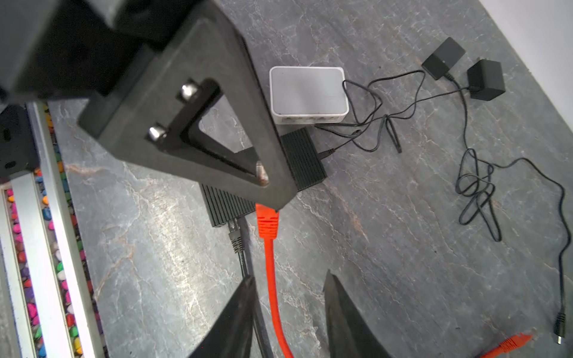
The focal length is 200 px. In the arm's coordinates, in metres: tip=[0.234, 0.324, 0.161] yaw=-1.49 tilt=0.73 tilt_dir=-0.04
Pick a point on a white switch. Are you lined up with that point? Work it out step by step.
White switch: pixel (307, 92)
Where the gripper would land if lowered straight down: (274, 252)
Offset right in the picture ≈ 0.040 m
Offset up in the picture ≈ 0.188 m
Picture right, in the arm's axes = (cos(yaw), sin(yaw)) = (cos(-1.49), sin(-1.49)) = (0.081, -0.997)
Picture up, in the arm's axes = (-sin(yaw), cos(yaw)) = (0.997, 0.081)
Move = offset right · picture right + offset up · picture up = 0.040 · (0.081, -0.997) + 0.188 · (0.997, 0.081) = (0.191, -0.025) m
Goal = tip + move = (0.234, 0.324) + (0.191, -0.025) = (0.425, 0.299) m
Distance to move = √(0.191² + (-0.025)²) = 0.193 m
Lined up (within 0.02 m)? 0.193 ≥ 0.02, so no
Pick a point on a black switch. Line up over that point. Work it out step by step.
Black switch: pixel (306, 158)
Where the gripper would land if lowered straight down: (274, 252)
Offset right in the picture ≈ 0.036 m
Offset up in the picture ≈ 0.101 m
Picture right, in the arm's axes = (cos(yaw), sin(yaw)) = (cos(-1.49), sin(-1.49)) = (0.081, -0.997)
Picture up, in the arm's axes = (-sin(yaw), cos(yaw)) = (0.997, 0.081)
Move = offset right · picture right + offset up · picture up = 0.036 · (0.081, -0.997) + 0.101 · (0.997, 0.081) = (0.104, -0.028) m
Goal = tip + move = (0.234, 0.324) + (0.104, -0.028) = (0.338, 0.296) m
Distance to move = √(0.104² + (-0.028)²) = 0.108 m
Lined up already (within 0.02 m)? 0.108 ≥ 0.02, so no
